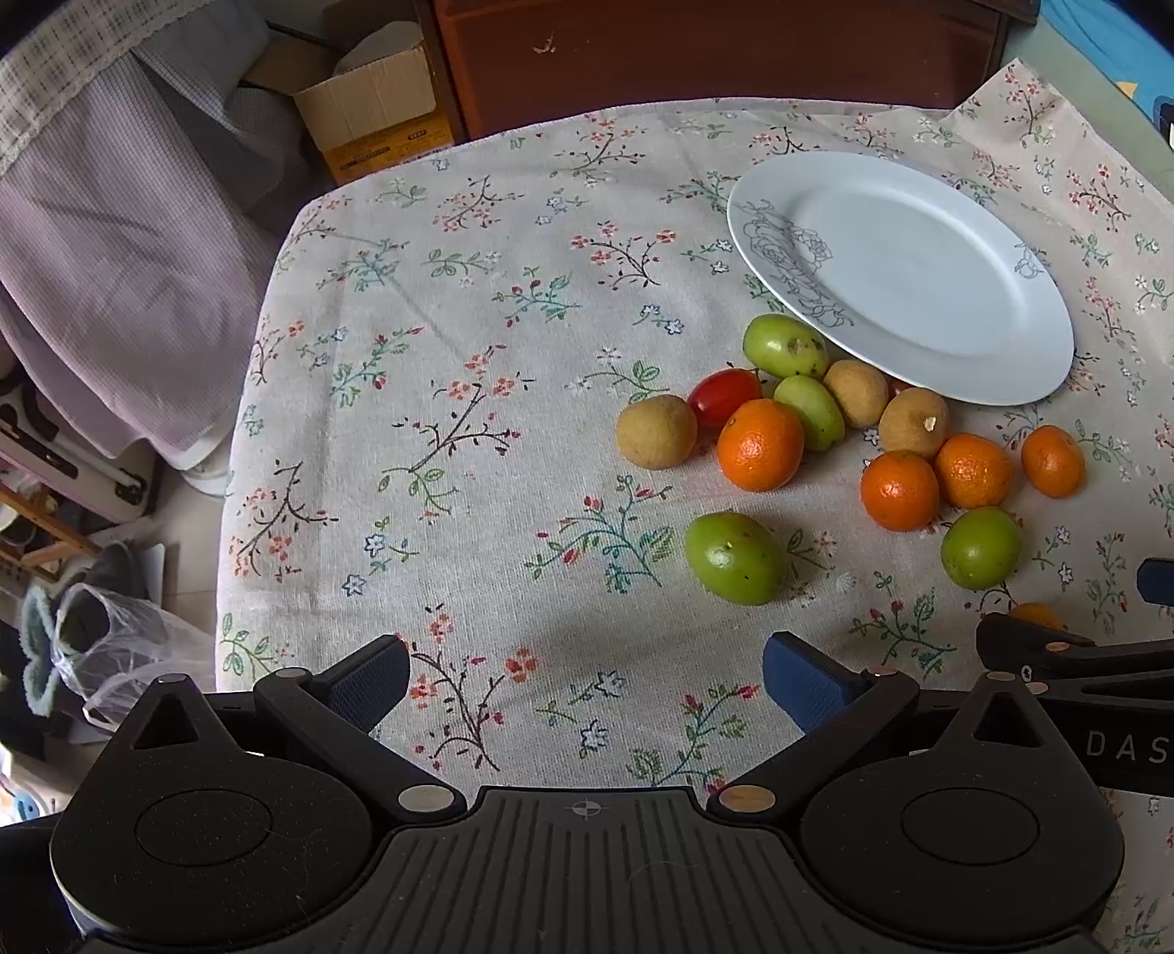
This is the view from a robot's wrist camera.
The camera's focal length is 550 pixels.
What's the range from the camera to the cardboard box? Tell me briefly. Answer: Depth: 37.4 centimeters.
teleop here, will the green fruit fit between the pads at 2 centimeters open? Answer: no
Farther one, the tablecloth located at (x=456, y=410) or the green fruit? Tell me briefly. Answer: The tablecloth, it's more distant.
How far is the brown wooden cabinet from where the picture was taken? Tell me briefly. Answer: About 27.5 centimeters from the camera.
